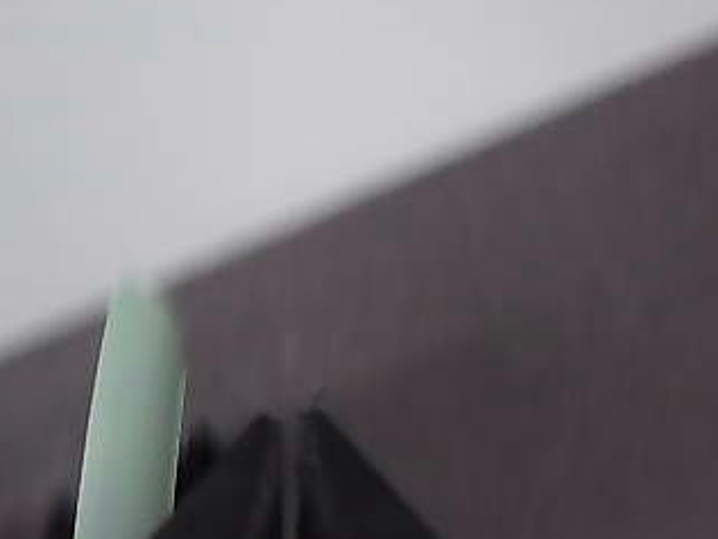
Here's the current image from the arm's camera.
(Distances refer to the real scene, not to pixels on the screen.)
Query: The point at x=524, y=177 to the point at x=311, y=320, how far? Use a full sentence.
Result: As the crow flies, the point at x=524, y=177 to the point at x=311, y=320 is 182mm.
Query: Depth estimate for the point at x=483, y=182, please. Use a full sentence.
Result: The point at x=483, y=182 appears at a camera distance of 744mm.
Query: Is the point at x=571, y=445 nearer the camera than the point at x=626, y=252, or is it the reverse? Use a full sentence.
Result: Between the point at x=571, y=445 and the point at x=626, y=252, the one closer to the camera is the point at x=571, y=445.
